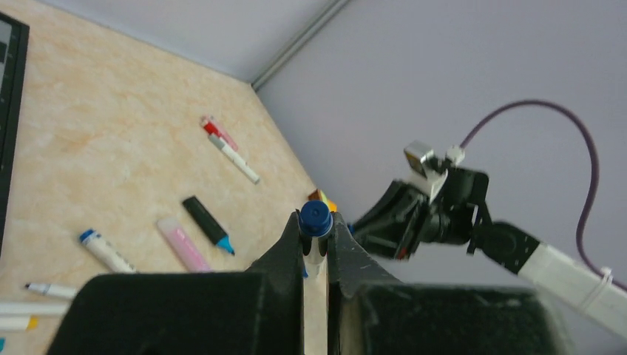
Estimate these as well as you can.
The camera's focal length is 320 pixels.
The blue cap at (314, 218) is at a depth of 11.1 cm.
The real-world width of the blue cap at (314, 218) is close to 1.2 cm.
